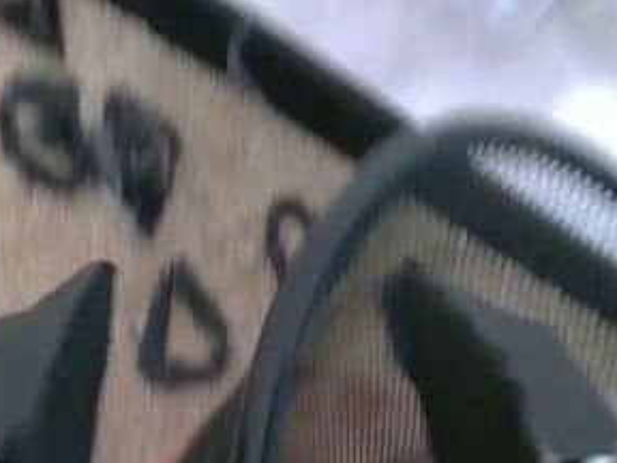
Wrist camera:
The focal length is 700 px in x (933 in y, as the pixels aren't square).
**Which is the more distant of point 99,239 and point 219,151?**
point 219,151

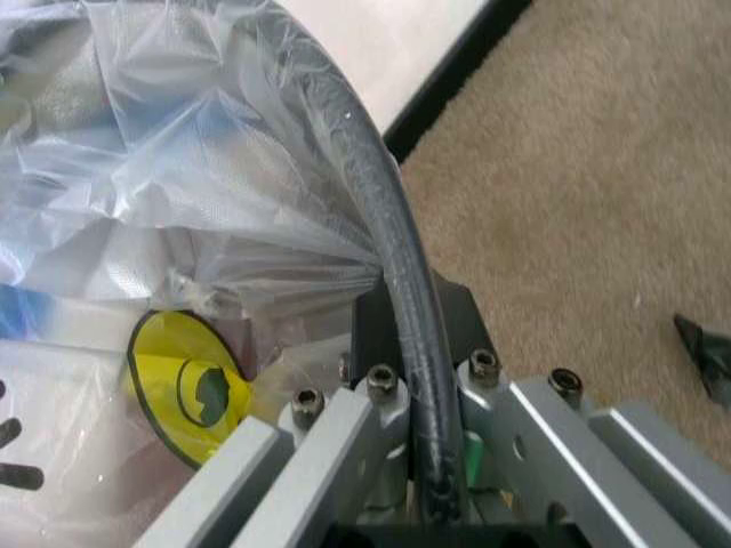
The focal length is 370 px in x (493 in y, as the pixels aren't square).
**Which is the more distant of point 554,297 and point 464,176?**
point 464,176

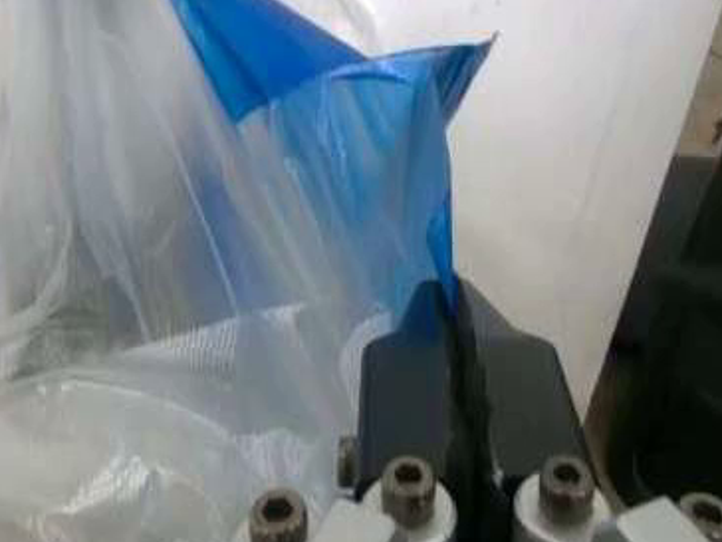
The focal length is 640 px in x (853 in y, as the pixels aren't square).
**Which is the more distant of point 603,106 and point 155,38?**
point 603,106

